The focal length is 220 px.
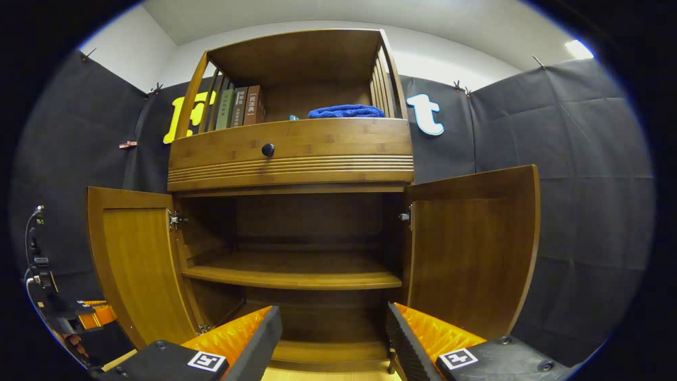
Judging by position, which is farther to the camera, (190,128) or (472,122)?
(472,122)

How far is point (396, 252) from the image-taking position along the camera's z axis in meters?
0.521

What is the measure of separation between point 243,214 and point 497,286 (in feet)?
2.643

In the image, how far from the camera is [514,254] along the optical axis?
0.152 metres

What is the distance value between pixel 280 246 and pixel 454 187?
669 mm

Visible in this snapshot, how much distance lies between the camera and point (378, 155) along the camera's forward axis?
41.3 centimetres

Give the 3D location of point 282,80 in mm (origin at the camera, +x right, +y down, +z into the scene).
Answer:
(-229, -530, 791)

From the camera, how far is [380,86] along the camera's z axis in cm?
65.7

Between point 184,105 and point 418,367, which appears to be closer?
point 418,367

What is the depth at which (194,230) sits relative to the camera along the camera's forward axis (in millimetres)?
477

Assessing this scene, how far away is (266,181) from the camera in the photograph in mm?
401

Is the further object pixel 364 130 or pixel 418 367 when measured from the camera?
pixel 364 130

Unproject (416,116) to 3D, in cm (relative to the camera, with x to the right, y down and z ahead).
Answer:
(40.5, -44.6, 102.8)

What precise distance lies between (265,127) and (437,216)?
1.238 feet

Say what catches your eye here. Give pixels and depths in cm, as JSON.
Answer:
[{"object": "blue cloth", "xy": [347, 110], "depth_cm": 51.7}, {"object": "wooden shoe cabinet", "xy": [293, 157], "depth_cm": 41.3}, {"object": "dark knob", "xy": [267, 148], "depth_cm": 39.2}, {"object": "bare inner shelf", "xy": [296, 276], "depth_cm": 46.3}]

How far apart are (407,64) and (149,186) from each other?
1.604 metres

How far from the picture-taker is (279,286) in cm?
41.1

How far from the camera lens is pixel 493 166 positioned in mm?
931
